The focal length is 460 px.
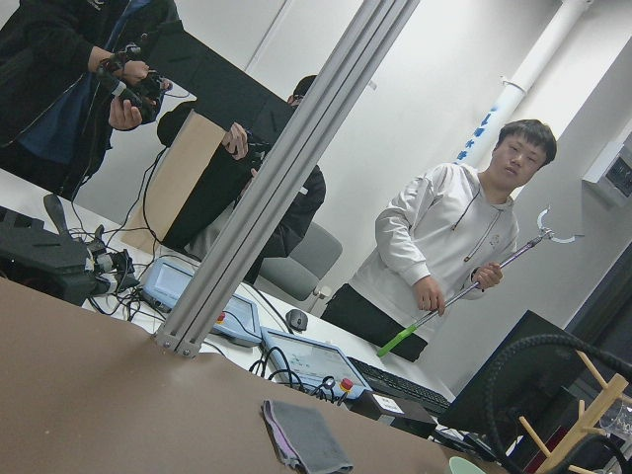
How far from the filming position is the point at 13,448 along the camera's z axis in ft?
1.356

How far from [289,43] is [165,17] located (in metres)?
1.138

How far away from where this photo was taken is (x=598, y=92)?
7.634 feet

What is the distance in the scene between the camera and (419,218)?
1761 millimetres

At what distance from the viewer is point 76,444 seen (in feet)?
1.502

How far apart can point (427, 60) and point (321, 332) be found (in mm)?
1921

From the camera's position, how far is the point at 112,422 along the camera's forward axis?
511 mm

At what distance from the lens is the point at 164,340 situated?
0.692 meters

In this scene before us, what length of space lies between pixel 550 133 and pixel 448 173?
370 millimetres

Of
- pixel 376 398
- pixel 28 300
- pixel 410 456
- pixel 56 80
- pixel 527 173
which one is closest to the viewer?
pixel 28 300

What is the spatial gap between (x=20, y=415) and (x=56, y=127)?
1.277 m

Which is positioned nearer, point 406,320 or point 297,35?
point 406,320

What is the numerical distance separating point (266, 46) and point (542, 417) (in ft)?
6.926

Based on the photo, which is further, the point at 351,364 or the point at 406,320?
the point at 406,320

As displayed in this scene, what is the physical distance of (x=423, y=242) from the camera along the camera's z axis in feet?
5.713

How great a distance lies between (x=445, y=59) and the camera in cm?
274.4

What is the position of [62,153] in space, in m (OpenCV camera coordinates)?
(-0.828, -0.281, 1.496)

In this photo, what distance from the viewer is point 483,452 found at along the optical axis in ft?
4.198

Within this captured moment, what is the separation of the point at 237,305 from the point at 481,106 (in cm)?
235.5

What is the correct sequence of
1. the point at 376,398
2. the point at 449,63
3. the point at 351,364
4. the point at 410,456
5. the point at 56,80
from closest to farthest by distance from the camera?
the point at 410,456, the point at 376,398, the point at 351,364, the point at 56,80, the point at 449,63

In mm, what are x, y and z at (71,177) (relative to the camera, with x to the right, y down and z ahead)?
(-807, -206, 1513)

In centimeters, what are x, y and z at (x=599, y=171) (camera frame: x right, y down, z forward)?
(149.9, -36.2, 242.3)

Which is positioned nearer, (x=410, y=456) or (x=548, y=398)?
(x=410, y=456)
